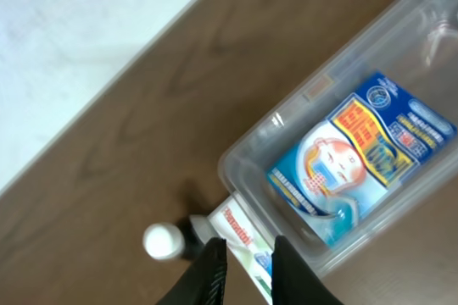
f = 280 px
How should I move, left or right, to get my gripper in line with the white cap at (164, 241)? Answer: Left, that's it.
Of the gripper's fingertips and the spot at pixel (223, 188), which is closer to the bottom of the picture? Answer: The gripper's fingertips are closer to the bottom edge than the spot at pixel (223, 188).
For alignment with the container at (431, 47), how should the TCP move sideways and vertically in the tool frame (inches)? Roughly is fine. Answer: Translate 9 inches right and 2 inches up.
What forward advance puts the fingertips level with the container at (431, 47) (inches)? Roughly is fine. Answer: 10 inches in the pointing direction.
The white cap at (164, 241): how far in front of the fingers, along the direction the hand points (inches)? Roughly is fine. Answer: 5 inches in the pointing direction.
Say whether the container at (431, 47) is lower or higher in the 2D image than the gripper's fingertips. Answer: The container at (431, 47) is higher in the 2D image.
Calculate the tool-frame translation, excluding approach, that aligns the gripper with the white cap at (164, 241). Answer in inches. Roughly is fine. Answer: You'd move 3 inches left and 4 inches down.
